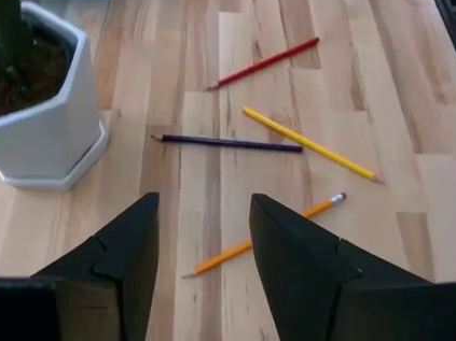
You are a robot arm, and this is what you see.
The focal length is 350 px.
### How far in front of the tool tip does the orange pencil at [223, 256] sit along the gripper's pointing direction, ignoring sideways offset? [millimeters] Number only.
194

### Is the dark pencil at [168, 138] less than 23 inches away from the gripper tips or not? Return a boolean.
true

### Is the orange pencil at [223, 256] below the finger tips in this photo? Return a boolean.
true

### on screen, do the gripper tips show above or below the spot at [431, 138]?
below

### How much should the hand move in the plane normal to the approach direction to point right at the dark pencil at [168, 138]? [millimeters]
left 23, then down 70

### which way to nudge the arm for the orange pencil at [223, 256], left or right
right

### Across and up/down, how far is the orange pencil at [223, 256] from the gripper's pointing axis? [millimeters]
right 33, then down 163

